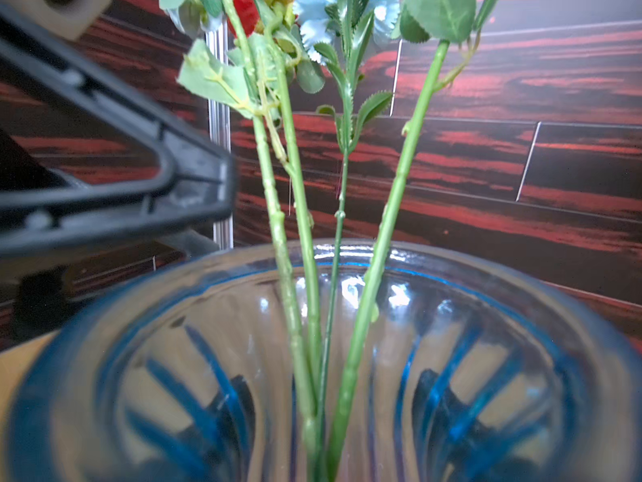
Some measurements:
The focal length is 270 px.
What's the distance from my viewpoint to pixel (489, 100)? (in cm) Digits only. 42.1
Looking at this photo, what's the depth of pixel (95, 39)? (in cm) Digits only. 48.2
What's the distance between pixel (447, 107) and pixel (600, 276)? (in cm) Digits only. 33.6
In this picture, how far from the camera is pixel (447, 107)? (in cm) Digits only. 45.3
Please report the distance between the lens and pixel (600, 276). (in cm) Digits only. 40.2
